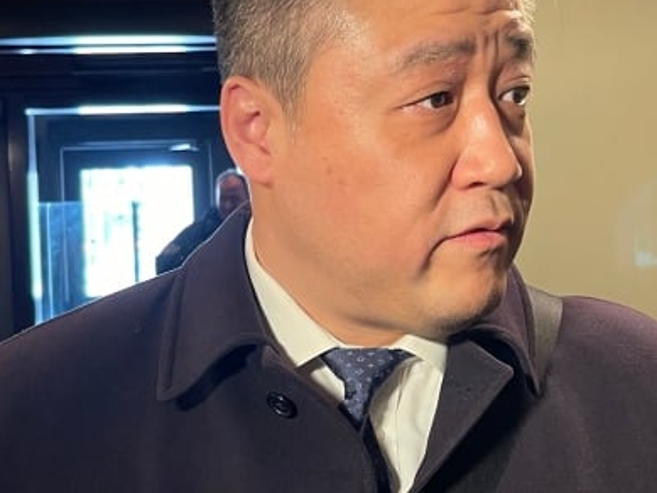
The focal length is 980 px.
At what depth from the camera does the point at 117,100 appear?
3.19m

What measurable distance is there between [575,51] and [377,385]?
132cm

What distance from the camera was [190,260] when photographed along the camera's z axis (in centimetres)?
102

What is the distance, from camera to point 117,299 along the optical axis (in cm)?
102

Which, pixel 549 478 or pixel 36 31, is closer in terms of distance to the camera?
pixel 549 478

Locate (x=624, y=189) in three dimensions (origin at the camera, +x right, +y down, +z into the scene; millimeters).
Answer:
(630, -120, 2045)

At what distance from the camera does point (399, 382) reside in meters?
0.95

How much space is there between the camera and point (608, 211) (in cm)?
205

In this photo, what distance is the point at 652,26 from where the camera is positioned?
2.03 m

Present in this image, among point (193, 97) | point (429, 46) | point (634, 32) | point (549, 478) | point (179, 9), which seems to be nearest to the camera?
point (429, 46)

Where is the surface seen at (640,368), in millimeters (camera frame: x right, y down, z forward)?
(328, 129, 1013)

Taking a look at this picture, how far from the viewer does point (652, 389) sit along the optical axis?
1001 mm

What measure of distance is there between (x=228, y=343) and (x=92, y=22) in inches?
66.7

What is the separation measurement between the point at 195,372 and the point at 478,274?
0.27 metres

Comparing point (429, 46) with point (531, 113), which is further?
point (531, 113)

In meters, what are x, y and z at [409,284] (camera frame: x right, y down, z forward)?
(0.07, 0.03, 0.84)

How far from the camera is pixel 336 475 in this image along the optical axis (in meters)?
0.88

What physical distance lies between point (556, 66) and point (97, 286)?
198 centimetres

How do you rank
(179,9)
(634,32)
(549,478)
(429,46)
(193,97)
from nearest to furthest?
(429,46), (549,478), (634,32), (179,9), (193,97)

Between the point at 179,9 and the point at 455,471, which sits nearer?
the point at 455,471

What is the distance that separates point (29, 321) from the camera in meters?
3.48

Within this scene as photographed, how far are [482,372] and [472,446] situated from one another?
72mm

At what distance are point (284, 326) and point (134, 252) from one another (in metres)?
2.57
